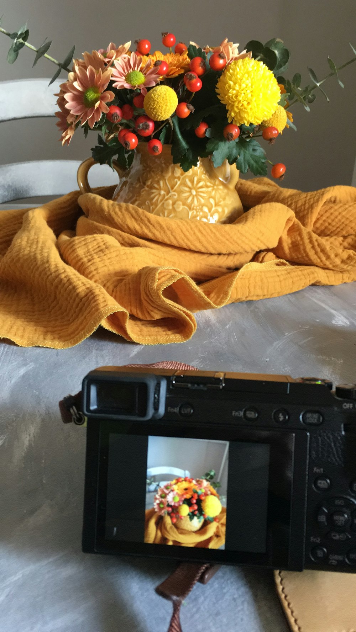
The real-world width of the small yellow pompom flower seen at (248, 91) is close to 7 cm.
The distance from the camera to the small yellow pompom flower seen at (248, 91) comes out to 87 cm.
